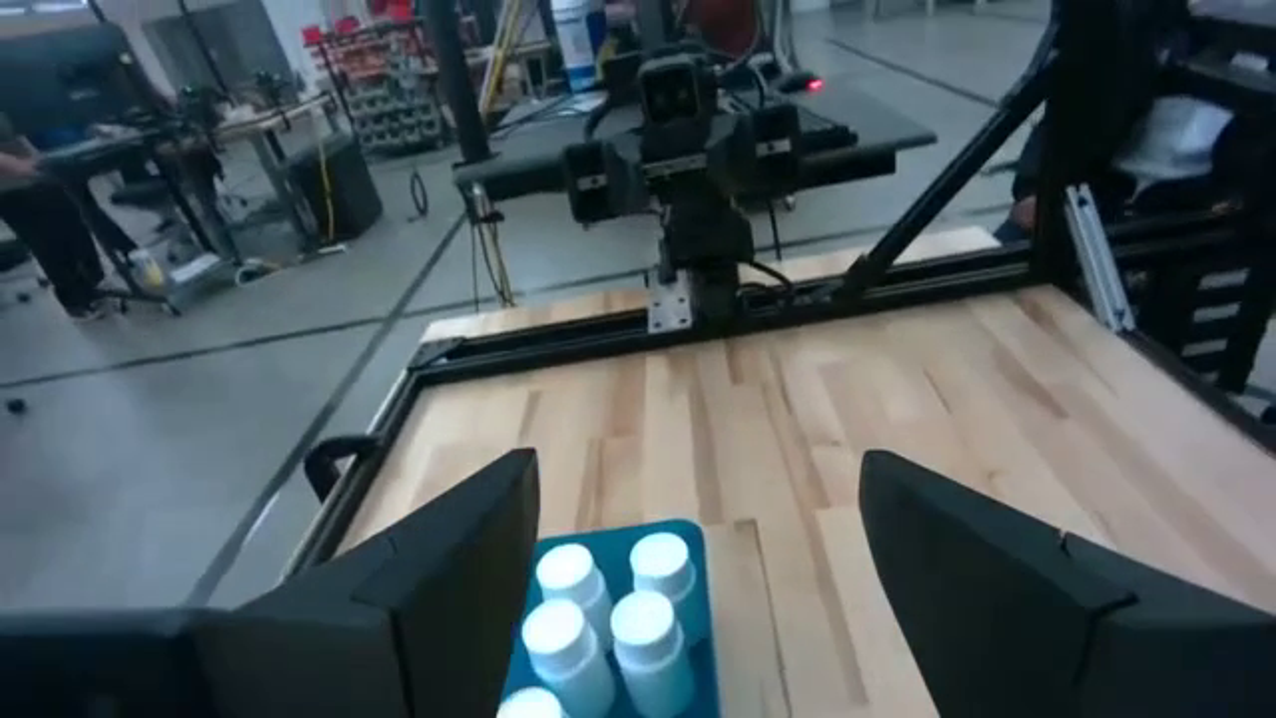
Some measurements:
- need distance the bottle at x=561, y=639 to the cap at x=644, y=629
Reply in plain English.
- Straight-line distance, the bottle at x=561, y=639 to the cap at x=644, y=629: 4.7 cm.
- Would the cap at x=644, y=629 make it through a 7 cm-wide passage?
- Yes
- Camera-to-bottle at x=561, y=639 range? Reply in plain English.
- The camera sees the bottle at x=561, y=639 at a depth of 35.2 cm.
